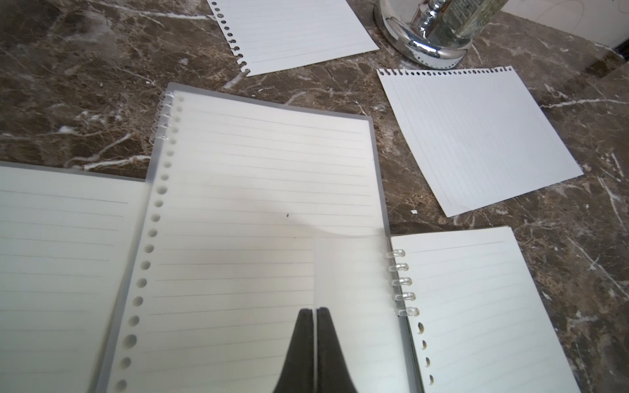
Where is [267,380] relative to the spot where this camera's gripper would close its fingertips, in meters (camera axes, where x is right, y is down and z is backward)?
(-0.027, 0.055, -0.038)

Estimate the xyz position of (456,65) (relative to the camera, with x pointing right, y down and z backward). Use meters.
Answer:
(0.202, -0.171, -0.308)

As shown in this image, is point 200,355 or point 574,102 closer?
point 200,355

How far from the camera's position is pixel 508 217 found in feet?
0.762

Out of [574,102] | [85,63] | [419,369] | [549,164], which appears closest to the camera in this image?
[419,369]

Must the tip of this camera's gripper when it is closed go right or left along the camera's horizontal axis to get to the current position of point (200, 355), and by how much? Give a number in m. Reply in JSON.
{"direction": "left", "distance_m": 0.066}

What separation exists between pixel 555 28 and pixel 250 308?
711 millimetres

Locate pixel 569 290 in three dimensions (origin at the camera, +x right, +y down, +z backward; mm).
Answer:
(254, 88, -216)

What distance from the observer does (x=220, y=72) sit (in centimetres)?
21.2

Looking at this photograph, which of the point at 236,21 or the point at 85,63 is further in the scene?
the point at 236,21

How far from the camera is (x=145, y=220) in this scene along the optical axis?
5.84 inches

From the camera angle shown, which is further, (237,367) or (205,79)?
(205,79)

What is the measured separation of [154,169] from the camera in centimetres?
16.1

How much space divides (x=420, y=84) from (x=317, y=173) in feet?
0.627

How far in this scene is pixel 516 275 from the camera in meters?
0.205

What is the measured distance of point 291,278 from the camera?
157 mm

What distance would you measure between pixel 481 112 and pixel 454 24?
4.43 inches

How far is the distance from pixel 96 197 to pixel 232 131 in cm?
10.1

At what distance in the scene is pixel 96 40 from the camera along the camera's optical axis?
0.194 metres

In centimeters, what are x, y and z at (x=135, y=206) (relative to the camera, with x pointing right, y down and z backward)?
(-12.1, 0.7, -15.0)

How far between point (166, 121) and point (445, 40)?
1.151ft

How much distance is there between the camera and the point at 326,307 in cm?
15.6

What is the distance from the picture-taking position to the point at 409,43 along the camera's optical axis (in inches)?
11.14

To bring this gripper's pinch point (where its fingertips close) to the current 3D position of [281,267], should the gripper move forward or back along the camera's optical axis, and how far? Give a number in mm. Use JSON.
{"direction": "forward", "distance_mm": 63}

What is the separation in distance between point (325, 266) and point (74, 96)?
0.231 m

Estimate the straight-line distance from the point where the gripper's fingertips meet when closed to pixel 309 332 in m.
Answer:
0.018

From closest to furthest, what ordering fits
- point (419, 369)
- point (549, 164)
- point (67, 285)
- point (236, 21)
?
1. point (67, 285)
2. point (419, 369)
3. point (236, 21)
4. point (549, 164)
